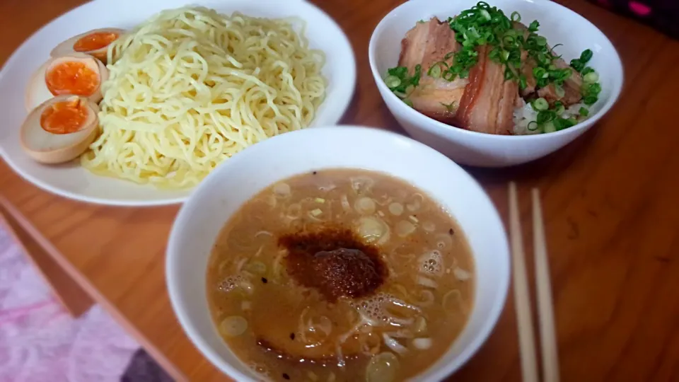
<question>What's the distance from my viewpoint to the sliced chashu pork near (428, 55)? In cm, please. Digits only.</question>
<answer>44.4</answer>
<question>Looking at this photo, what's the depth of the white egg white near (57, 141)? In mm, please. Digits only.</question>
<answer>460</answer>
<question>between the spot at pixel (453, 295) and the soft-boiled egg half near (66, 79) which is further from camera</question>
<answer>soft-boiled egg half near (66, 79)</answer>
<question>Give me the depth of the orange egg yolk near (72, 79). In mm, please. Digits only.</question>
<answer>502</answer>
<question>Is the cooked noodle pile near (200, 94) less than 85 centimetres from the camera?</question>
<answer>Yep.</answer>
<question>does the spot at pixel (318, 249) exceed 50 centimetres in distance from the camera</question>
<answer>Nope.</answer>
